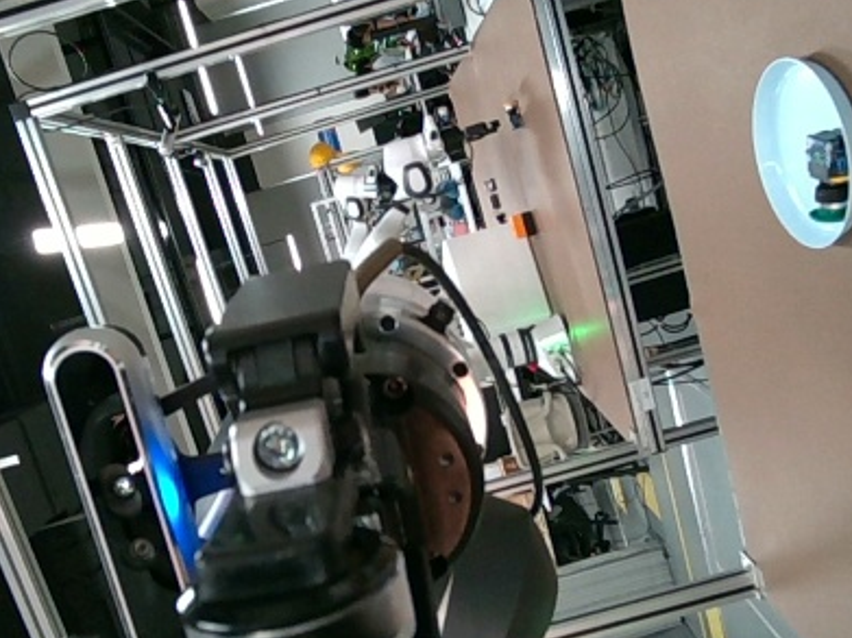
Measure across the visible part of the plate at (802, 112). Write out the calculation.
Physical size ≈ 17.4 cm
Opposite edges: (799, 60), (820, 246)
Apparent size = √((820 - 799)² + (246 - 60)²) = 187 px
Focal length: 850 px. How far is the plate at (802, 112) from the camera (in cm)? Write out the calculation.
Distance from the camera = focal length · physical size / apparent size = 850 · 17.4 / 187 = 79.1 cm
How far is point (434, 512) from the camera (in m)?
0.267
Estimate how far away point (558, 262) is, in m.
2.473
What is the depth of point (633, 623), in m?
1.398
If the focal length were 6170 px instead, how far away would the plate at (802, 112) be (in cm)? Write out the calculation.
Distance from the camera = focal length · physical size / apparent size = 6170 · 17.4 / 187 = 574.1 cm
